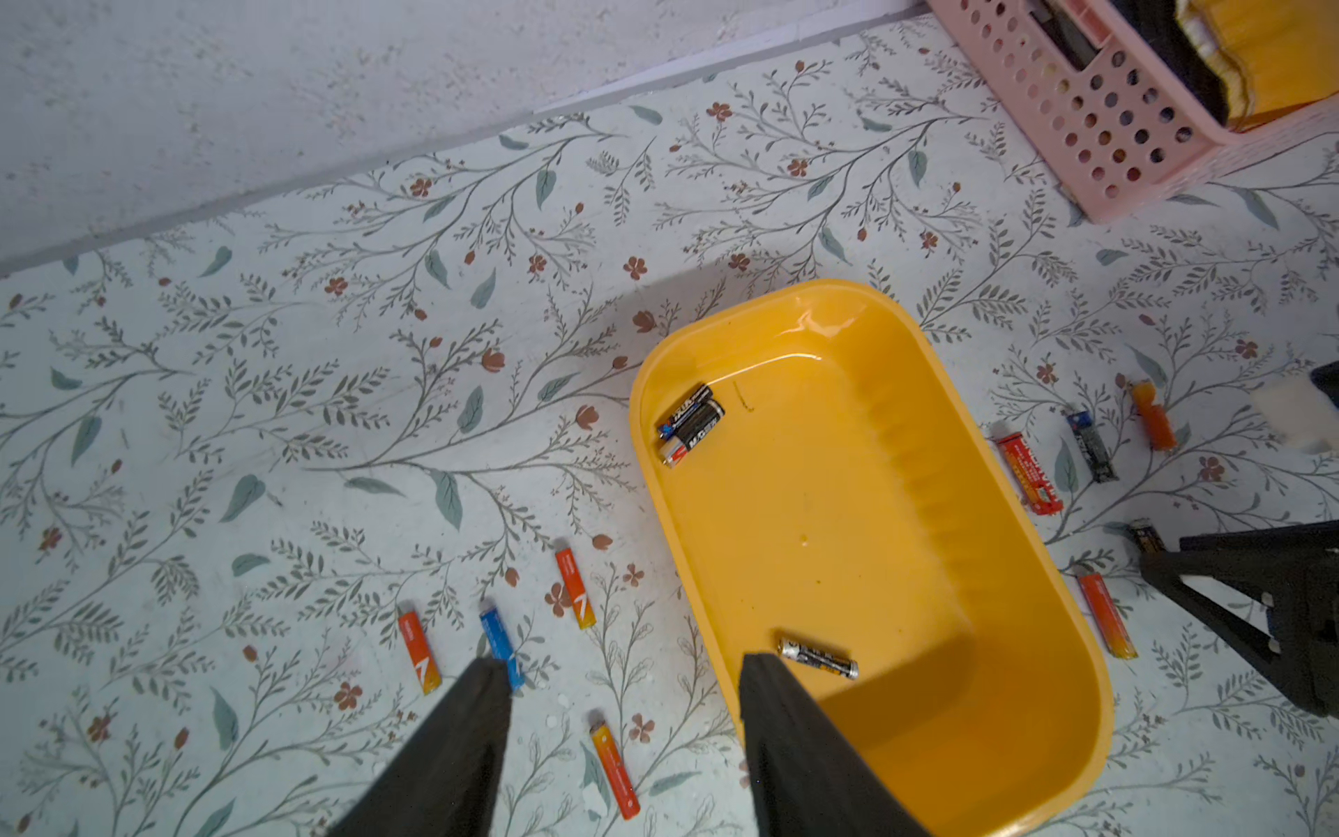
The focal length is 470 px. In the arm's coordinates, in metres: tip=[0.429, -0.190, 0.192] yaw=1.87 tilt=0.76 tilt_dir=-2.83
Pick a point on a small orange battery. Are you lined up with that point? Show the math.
Small orange battery: at (420, 655)
Going straight down, the gripper lands at: (643, 605)
Gap right in the image: about -0.123 m
Gap up in the image: about -0.023 m
Image right, in the arm's axes = (cos(yaw), sin(yaw)) = (cos(1.87), sin(1.87)) = (-0.295, 0.956)
Image up, in the arm's axes = (-sin(yaw), cos(yaw)) = (-0.956, -0.295)
Move = gap right * image right + gap up * image up = -0.123 * (-0.295, 0.956) + (-0.023) * (-0.956, -0.295) = (0.058, -0.111) m
Target = tip + move = (0.429, -0.190) + (0.058, -0.111) = (0.487, -0.301) m
Length of the move = sqrt(0.058^2 + (-0.111)^2) = 0.125 m
Lined up (within 0.02 m)? 0.125 >= 0.02, so no
